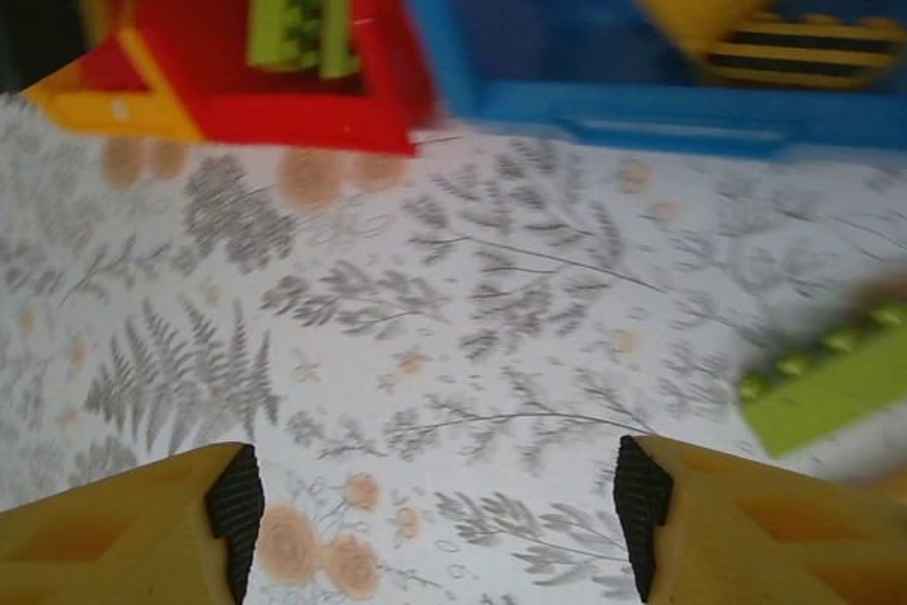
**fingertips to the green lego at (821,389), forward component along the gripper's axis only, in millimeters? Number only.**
76

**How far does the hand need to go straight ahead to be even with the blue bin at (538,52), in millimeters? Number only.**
191

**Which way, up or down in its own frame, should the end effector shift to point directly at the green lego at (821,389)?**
down

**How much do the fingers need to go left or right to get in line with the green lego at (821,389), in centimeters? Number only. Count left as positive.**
-12

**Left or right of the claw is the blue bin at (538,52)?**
right

